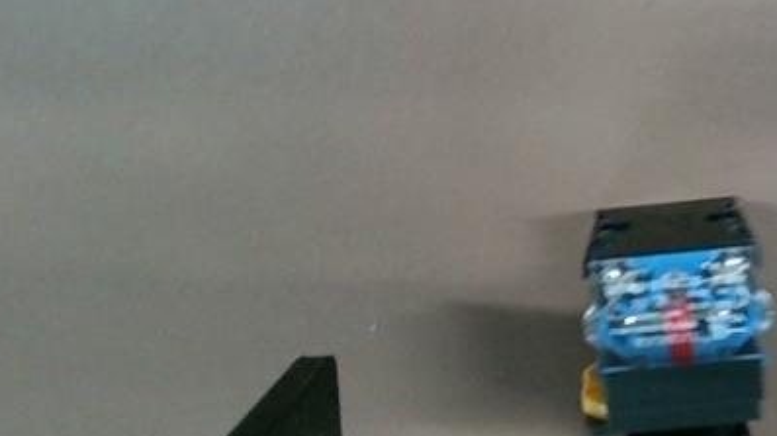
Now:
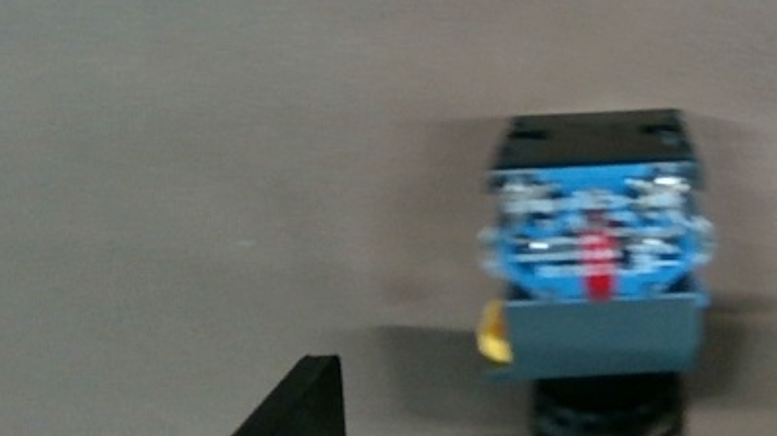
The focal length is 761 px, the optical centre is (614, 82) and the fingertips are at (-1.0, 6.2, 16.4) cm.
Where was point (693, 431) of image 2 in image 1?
out of view
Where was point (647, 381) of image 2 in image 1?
[724, 432]
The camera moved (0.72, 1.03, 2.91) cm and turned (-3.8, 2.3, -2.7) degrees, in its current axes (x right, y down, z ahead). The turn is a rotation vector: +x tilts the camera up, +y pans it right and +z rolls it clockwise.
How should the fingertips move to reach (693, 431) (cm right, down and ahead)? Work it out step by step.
Same point in image 1: out of view, so can't triangulate
Depth ≈ 16.3 cm
Right of the camera = (x − centre x) × depth ÷ focal length = (693 − 614) × 16.3 ÷ 761 = 1.7 cm
Down from the camera = (y − centre y) × depth ÷ focal length = (431 − 82) × 16.3 ÷ 761 = 7.5 cm
Offset = (right, down, depth) − fingertips = (1.7, 7.5, 16.3) − (-1.0, 6.2, 16.4) = (2.7, 1.3, -0.1) cm
Between the fingers? maybe
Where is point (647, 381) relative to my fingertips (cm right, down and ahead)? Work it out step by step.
Same point in image 1: (724, 432)
Lens distortion: small
With the camera's turn undone = (724, 432) rotated by (3.8, -2.3, 2.7) degrees = (676, 375)
Shift in x = 676 − 647 = 29 px
Pixels from centre = 676 − 614 = 62 px
Depth = (focal length × move right − pixels from centre × move ahead) ÷ shift = (761 × 0.72 − 62 × 2.91) ÷ 29 = (547.92 − 180.42) ÷ 29 = 367.5 ÷ 29 = 12.7 cm
Right of the camera = (x − centre x) × depth ÷ focal length = (647 − 614) × 12.7 ÷ 761 = 0.6 cm
Down from the camera = (y − centre y) × depth ÷ focal length = (381 − 82) × 12.7 ÷ 761 = 5.0 cm
Offset = (right, down, depth) − fingertips = (0.6, 5.0, 12.7) − (-1.0, 6.2, 16.4) = (1.6, -1.2, -3.7) cm
Between the fingers? maybe
